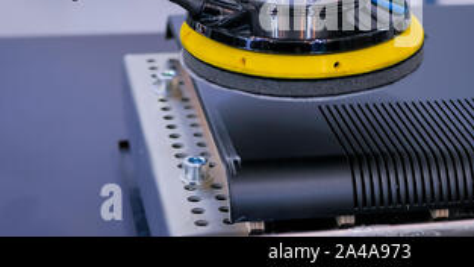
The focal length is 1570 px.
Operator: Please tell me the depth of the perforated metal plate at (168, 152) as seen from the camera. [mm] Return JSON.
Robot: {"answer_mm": 983}
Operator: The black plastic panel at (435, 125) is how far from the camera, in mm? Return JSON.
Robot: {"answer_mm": 952}
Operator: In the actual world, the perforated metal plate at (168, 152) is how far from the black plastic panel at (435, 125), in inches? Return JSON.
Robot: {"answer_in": 6.7}
